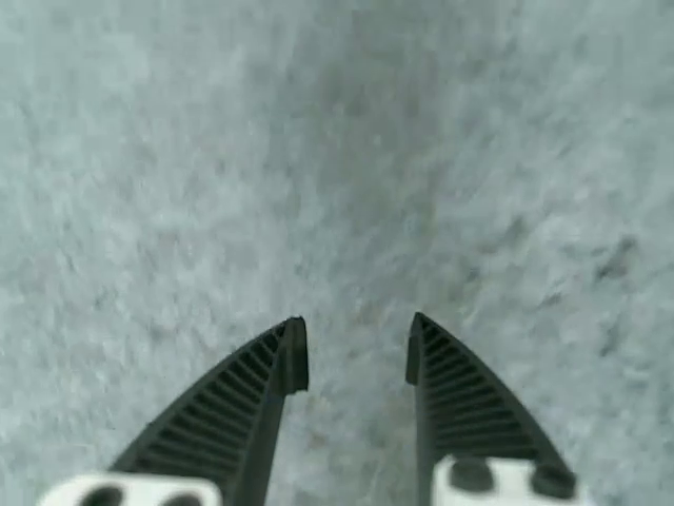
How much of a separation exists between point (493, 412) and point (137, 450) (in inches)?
2.55

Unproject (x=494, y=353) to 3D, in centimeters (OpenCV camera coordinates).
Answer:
(6.9, 4.3, 20.6)

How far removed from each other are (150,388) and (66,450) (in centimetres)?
4.9

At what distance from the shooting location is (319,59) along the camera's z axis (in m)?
0.197

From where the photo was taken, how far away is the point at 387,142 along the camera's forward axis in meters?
0.199

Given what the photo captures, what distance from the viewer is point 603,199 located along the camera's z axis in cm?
19.9

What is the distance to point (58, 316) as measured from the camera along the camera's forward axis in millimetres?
208

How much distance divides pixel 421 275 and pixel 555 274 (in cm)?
5.6

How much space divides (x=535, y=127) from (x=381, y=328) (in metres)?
0.106

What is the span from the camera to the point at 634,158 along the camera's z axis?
198 millimetres

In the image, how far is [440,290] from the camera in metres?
0.204

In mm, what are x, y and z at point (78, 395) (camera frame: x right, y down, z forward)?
(-114, 63, 212)

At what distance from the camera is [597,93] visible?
7.71 inches

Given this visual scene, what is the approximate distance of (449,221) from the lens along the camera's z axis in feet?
0.660

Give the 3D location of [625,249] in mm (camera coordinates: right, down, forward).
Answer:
(122, -2, 201)

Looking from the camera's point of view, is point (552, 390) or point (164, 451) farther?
point (552, 390)

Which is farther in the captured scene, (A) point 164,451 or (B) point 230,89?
(B) point 230,89

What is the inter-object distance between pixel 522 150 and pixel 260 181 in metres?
0.110

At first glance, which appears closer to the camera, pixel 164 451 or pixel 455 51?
pixel 164 451

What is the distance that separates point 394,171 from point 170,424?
5.53 inches

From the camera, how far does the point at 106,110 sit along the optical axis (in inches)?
7.88
